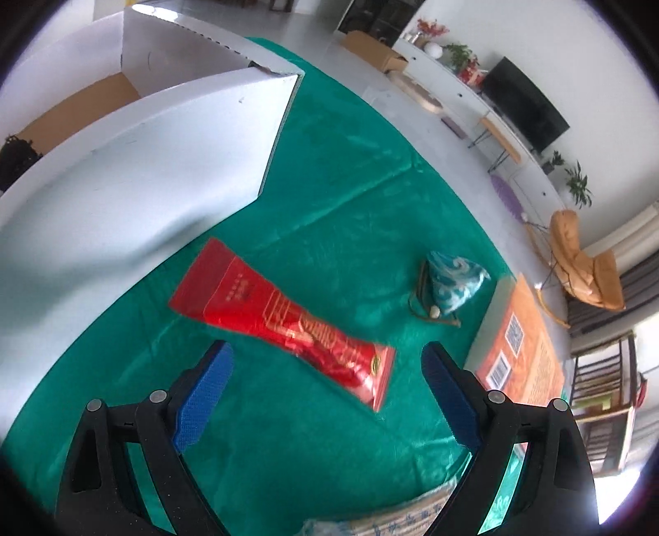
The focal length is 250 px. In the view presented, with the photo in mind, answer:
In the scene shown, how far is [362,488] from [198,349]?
0.13 meters

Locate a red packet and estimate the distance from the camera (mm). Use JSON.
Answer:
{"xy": [284, 325], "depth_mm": 114}

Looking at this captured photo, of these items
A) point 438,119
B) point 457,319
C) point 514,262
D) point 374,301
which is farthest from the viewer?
point 438,119

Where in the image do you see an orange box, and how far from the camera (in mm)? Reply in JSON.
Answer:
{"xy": [522, 346], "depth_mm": 187}

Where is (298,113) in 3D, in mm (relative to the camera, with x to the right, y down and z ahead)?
(-28, -162, 222)

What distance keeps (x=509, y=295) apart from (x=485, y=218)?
1499mm

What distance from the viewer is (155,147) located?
6.7 cm

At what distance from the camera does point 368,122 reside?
10.37 inches

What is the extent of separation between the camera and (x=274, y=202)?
0.17m

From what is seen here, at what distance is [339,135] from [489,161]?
2.40 meters

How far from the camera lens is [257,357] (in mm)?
130

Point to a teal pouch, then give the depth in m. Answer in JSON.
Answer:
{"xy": [453, 280], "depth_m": 0.174}

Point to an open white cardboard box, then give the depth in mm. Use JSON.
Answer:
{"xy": [143, 144], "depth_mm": 61}

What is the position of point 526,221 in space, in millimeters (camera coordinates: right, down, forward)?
(1605, -416, 1541)

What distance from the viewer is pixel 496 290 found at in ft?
0.77

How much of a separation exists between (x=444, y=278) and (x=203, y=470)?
0.20 metres

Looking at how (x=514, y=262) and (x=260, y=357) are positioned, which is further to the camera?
(x=514, y=262)

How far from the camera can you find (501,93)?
1486mm

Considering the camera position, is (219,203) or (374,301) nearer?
(219,203)

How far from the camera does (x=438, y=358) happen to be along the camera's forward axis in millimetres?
91

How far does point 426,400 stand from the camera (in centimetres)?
15.7
